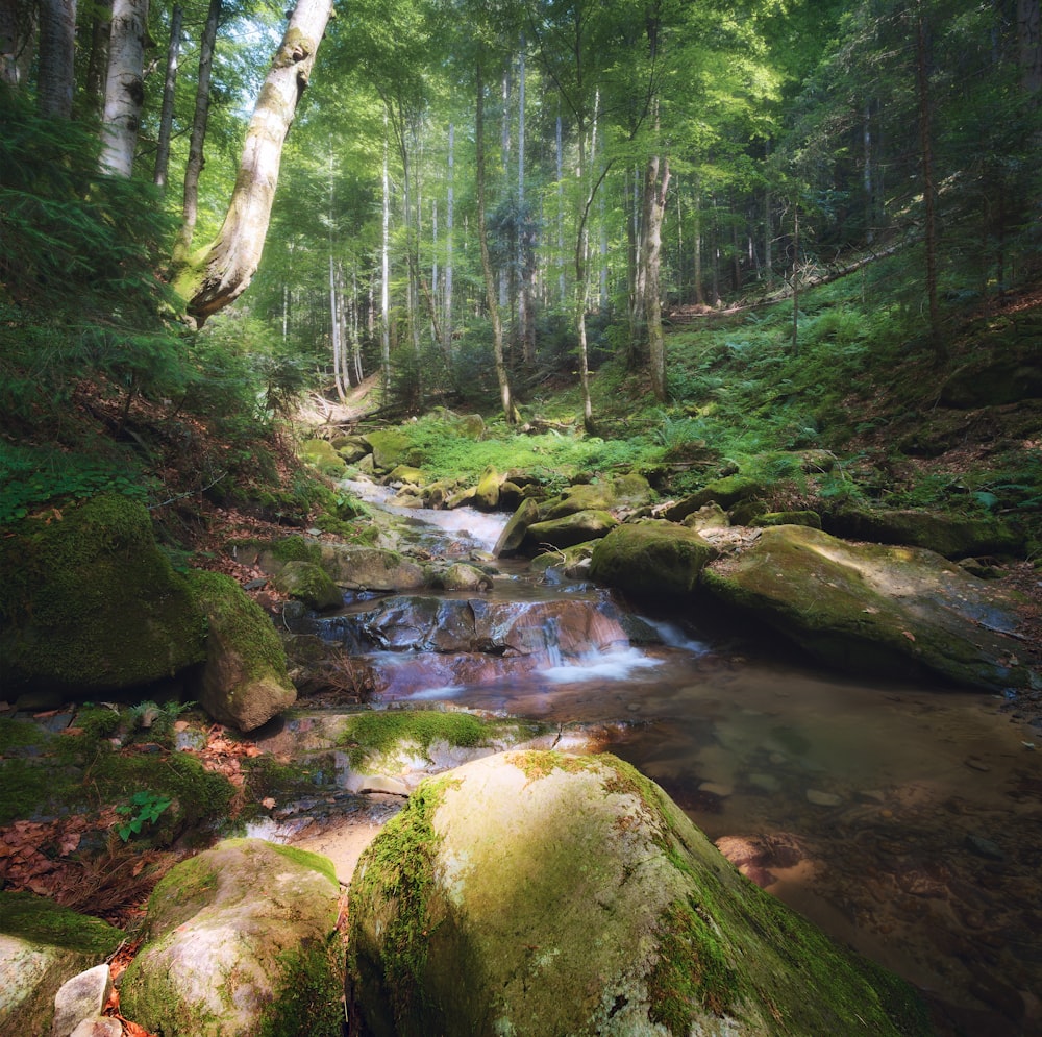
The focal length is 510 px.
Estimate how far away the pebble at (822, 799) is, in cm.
367.2
